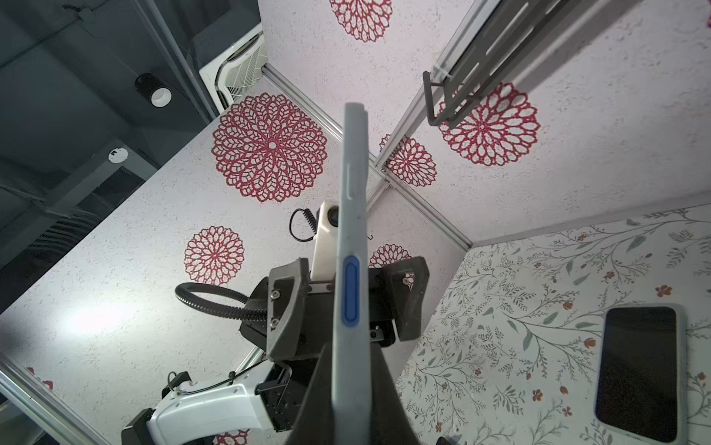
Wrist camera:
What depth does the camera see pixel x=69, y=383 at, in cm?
It's about 63.1 cm away.
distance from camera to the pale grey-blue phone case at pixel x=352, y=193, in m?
The pale grey-blue phone case at pixel x=352, y=193 sits about 0.095 m away.
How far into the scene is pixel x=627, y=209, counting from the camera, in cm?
Roughly 44.6 cm from the viewpoint.
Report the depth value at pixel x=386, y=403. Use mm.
Depth: 65 mm.
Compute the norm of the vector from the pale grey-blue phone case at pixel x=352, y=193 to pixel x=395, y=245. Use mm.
roughly 802 mm
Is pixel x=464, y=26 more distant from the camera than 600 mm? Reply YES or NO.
NO
